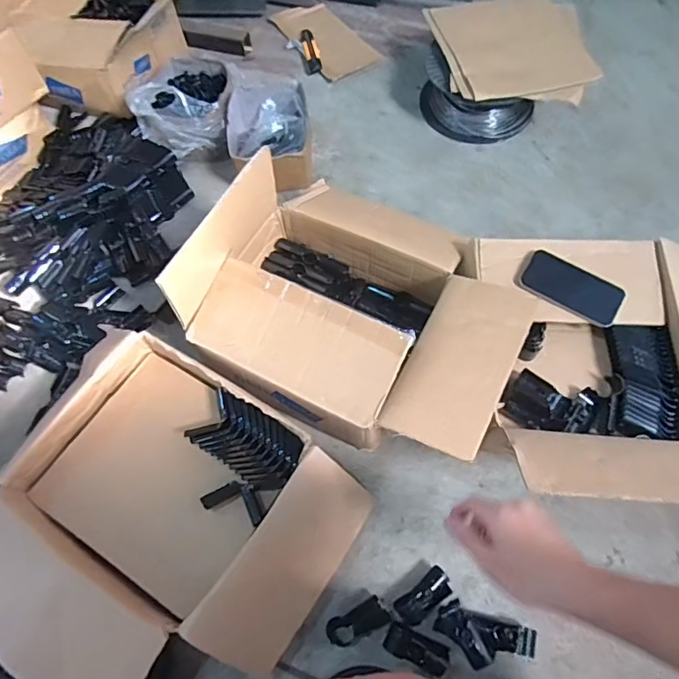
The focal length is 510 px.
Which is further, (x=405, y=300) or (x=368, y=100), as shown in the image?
(x=368, y=100)

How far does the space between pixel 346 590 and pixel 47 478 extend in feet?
1.467

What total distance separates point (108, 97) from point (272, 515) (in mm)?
966

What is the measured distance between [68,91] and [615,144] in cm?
116.7

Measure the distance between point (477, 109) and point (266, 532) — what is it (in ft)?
3.102

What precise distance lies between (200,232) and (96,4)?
32.22 inches

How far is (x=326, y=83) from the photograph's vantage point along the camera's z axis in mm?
1163

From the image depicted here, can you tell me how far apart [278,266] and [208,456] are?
341 mm

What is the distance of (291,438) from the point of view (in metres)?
0.700

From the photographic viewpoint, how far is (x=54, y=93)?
3.558 feet

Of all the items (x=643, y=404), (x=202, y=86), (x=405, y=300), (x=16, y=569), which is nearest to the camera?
(x=16, y=569)

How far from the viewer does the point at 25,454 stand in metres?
0.709

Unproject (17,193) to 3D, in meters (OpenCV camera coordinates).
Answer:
(-0.669, -0.304, 1.057)

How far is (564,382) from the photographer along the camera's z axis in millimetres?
742

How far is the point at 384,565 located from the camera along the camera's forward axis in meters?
0.734

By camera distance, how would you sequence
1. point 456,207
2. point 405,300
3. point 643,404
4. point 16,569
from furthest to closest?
point 456,207, point 405,300, point 643,404, point 16,569

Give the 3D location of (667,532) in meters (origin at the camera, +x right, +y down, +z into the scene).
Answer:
(0.470, 0.277, 0.730)

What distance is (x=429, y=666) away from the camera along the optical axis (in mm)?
659

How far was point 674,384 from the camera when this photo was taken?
71.9cm

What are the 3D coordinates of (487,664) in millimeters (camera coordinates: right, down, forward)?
(186, 409, 641)

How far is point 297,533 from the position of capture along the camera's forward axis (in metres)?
0.665

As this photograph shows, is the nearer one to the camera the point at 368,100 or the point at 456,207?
the point at 456,207
